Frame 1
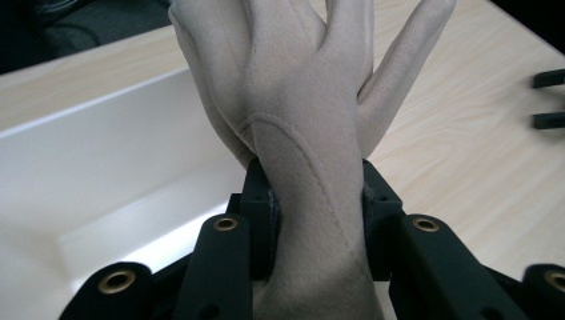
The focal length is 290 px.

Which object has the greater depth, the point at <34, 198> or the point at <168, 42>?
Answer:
The point at <168, 42>.
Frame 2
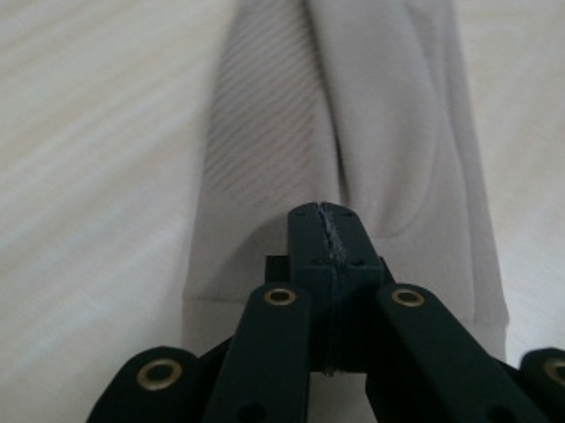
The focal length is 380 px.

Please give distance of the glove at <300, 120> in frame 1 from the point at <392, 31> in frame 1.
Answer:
About 46.7 cm.
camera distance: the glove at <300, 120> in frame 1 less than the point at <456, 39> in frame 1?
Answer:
Yes.
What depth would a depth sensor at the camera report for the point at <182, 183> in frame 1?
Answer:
About 31.6 cm.
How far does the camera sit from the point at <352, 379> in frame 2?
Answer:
About 8.9 cm.
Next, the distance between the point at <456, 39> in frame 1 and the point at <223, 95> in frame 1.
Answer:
About 52.5 cm.
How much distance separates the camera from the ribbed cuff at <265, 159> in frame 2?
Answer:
About 11.1 cm.
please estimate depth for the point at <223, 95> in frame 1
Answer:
About 10.2 cm.
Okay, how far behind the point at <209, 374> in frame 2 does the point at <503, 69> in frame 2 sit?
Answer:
About 8.6 cm.
